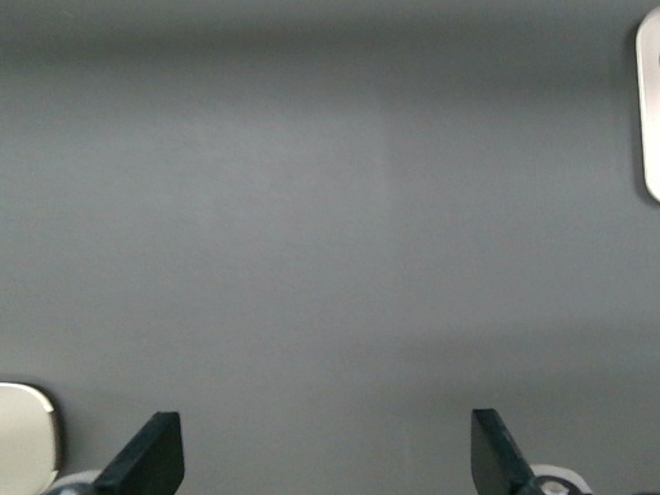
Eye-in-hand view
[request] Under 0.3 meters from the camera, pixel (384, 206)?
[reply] No.
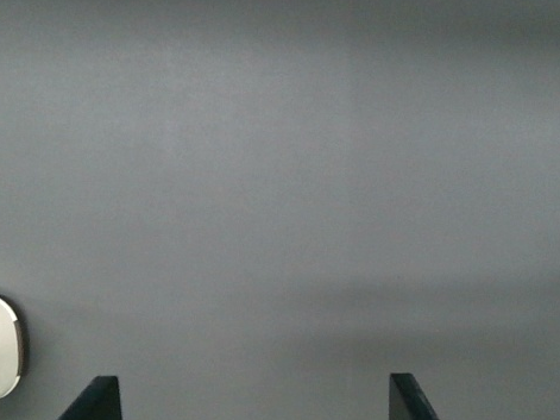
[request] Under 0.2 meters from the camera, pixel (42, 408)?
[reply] No.
